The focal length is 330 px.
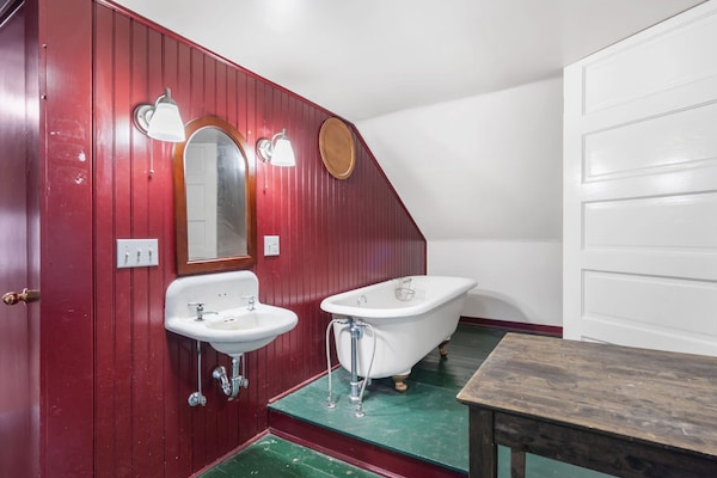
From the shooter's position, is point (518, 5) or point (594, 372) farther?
point (518, 5)

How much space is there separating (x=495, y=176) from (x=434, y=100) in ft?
3.00

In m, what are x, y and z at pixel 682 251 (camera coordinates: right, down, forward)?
(1.52, 0.06, 1.51)

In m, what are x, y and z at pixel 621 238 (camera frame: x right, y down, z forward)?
(1.42, 0.00, 1.74)

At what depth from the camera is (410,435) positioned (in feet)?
5.70

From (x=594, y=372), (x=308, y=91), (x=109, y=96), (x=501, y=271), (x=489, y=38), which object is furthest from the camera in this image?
(x=501, y=271)

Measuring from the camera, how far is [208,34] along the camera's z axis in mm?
1628

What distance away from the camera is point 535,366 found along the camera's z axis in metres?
1.12

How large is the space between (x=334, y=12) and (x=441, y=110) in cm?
132

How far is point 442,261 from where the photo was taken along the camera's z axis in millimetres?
4143

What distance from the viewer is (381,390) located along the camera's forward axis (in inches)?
89.2

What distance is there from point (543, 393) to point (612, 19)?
5.69 feet

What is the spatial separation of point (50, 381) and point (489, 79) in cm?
264

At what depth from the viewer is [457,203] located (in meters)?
3.41

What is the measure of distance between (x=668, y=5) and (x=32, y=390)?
3062 millimetres

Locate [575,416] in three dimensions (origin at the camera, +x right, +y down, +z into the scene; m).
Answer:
(0.55, 0.45, 0.81)

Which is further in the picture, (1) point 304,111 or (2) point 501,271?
(2) point 501,271

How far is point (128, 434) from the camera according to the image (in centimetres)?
143

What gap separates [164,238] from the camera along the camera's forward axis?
1575 mm

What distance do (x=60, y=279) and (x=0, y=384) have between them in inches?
31.8

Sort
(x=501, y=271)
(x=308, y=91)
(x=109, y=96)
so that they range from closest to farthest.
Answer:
(x=109, y=96), (x=308, y=91), (x=501, y=271)

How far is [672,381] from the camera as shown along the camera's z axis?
3.18 ft
